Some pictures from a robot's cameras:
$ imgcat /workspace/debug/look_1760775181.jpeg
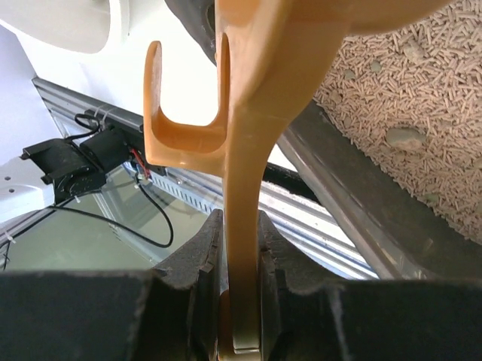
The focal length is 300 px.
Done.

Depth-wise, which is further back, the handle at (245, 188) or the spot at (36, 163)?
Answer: The spot at (36, 163)
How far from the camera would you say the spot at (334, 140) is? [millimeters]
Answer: Approximately 209 mm
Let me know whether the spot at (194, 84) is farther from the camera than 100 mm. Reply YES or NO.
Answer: YES
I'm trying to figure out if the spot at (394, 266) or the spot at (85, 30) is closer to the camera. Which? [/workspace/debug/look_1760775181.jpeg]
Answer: The spot at (394, 266)
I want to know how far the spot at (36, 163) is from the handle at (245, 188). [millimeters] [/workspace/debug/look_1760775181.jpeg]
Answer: Approximately 425 mm
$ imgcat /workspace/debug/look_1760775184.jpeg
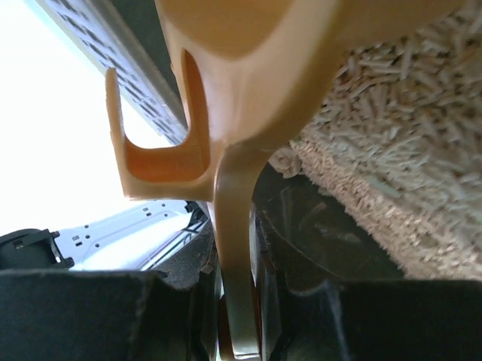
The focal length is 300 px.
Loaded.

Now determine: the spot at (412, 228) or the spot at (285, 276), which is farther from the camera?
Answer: The spot at (412, 228)
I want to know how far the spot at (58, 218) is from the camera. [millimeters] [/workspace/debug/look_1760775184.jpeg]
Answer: Approximately 767 mm
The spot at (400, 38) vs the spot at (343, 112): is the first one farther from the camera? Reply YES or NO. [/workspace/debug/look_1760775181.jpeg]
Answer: NO
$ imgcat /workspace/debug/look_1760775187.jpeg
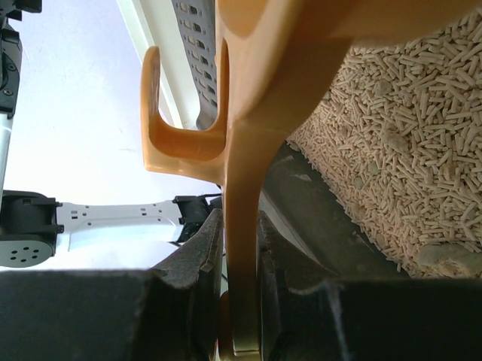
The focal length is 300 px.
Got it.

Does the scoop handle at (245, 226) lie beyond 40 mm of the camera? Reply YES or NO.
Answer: YES
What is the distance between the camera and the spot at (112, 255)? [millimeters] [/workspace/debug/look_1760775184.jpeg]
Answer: Approximately 439 mm
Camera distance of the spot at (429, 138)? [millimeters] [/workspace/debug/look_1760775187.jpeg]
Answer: Approximately 118 mm
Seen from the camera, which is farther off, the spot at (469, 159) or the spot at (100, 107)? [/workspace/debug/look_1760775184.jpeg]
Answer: The spot at (100, 107)
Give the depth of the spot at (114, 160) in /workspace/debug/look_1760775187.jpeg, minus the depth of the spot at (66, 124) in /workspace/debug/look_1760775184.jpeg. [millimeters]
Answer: 121 mm
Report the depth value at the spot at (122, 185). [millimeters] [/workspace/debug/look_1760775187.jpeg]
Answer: Approximately 824 mm
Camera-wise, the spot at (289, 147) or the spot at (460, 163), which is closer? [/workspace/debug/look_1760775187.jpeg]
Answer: The spot at (460, 163)
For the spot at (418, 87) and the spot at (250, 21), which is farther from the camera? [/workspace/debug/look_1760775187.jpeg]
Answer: The spot at (418, 87)
